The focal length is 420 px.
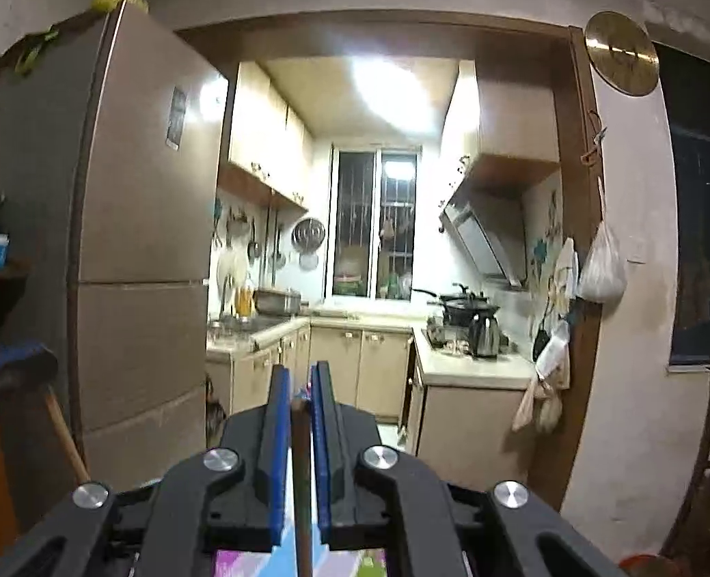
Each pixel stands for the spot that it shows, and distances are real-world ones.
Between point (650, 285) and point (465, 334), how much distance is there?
102.4 cm

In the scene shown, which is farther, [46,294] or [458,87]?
[458,87]

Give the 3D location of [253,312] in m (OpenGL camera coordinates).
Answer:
(-0.750, -0.180, -3.062)

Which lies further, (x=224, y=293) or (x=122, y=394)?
(x=224, y=293)

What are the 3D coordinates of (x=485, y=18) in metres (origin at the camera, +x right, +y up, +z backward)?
(0.517, 0.981, -1.266)

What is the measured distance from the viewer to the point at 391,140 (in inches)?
138.87

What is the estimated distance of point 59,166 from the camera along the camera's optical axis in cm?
76.9

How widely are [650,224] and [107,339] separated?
67.94 inches

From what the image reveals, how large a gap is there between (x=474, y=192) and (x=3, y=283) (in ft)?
7.079

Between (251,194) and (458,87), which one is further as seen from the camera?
(251,194)

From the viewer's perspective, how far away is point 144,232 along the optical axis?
3.144 feet

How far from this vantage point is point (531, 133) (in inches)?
60.75

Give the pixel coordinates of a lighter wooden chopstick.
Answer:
(304,542)

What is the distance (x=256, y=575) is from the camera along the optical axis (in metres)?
0.491

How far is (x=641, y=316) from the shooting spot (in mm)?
1241

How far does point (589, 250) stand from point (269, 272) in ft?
8.973

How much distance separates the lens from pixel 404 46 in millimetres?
1477

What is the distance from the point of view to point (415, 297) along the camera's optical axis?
3.577 meters
